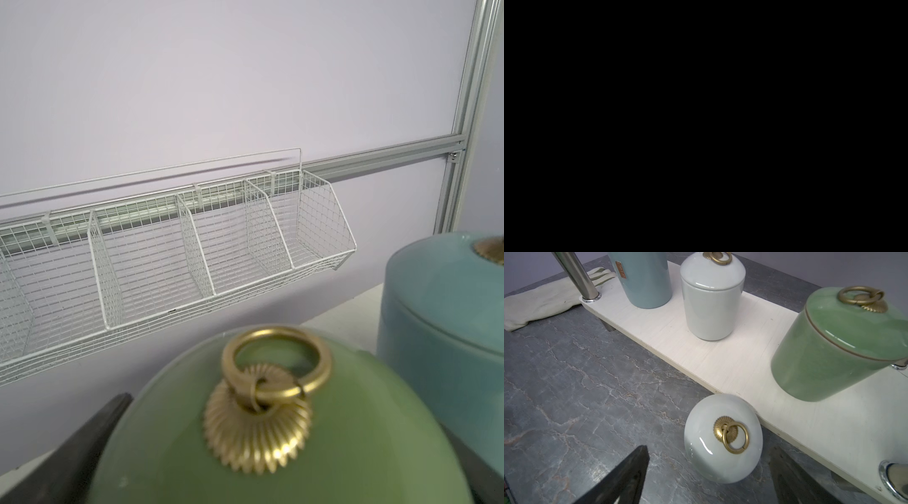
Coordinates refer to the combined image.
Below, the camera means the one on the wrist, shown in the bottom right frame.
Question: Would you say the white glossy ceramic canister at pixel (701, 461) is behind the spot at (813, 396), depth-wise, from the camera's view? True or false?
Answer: false

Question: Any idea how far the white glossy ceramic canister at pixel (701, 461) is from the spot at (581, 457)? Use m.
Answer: That's roughly 0.180 meters.

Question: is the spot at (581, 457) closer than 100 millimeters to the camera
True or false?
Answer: false

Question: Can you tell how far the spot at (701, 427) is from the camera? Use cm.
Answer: The spot at (701, 427) sits about 12.9 centimeters away.

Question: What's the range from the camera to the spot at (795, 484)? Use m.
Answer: Depth: 0.067 meters.

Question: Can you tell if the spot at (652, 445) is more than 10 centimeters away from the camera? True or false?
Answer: true

